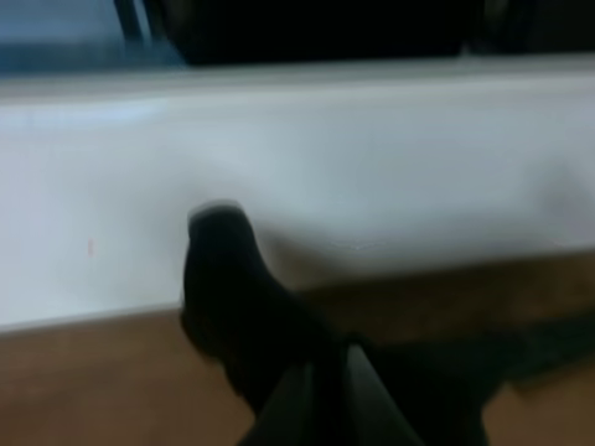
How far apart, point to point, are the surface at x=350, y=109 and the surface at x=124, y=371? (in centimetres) 49.3 centimetres
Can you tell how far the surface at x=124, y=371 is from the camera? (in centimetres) 61.0 centimetres
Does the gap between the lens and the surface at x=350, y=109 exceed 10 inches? Yes
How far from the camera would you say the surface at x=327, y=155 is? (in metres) 0.491 metres
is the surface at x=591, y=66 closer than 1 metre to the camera Yes
